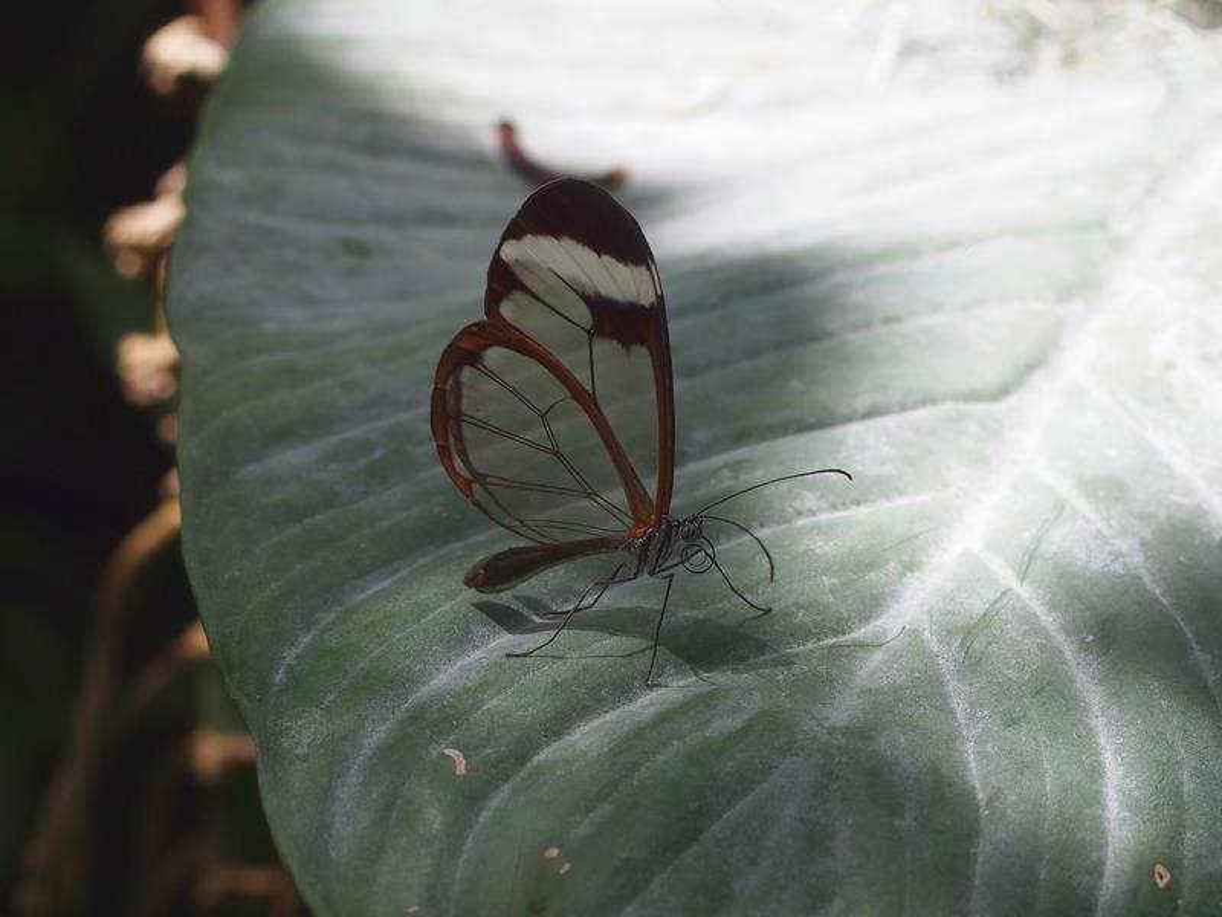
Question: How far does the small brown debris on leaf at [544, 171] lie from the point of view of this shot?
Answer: Around 22.9 centimeters.

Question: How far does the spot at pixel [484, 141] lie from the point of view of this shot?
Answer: Around 23.4 centimeters.

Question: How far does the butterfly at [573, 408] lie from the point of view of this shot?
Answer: Around 18.2 centimeters.

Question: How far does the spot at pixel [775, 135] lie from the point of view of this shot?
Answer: Around 22.9 centimeters.

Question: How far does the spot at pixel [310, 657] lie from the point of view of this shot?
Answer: Around 16.2 centimeters.

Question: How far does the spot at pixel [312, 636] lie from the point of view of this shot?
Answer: Around 16.4 centimeters.

